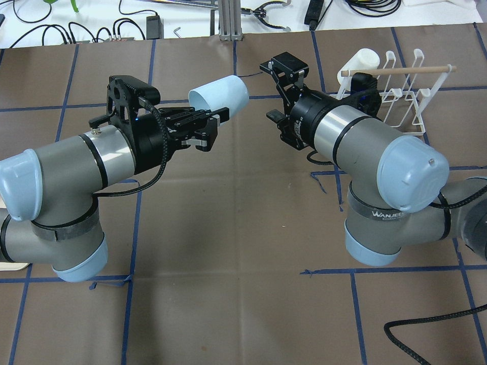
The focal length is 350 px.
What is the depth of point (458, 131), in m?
0.90
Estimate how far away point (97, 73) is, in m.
1.05
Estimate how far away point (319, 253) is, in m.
0.80
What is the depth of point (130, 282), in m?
0.79
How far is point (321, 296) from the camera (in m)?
0.76
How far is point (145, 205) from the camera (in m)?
0.87
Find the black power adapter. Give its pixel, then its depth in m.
(154, 24), 1.216 m
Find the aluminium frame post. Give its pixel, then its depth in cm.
(230, 29), 102.9 cm
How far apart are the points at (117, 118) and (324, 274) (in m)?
0.55
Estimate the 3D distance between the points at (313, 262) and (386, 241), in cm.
35.2
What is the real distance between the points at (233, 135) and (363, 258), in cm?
53.4
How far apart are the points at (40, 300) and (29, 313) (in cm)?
3.2
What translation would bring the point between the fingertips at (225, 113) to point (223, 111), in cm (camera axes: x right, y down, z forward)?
-0.3, -0.1, -1.4
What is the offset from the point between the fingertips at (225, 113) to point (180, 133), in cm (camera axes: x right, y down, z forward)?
-6.4, 4.4, -8.1
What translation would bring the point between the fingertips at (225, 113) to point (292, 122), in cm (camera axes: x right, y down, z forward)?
9.6, 2.6, -7.1
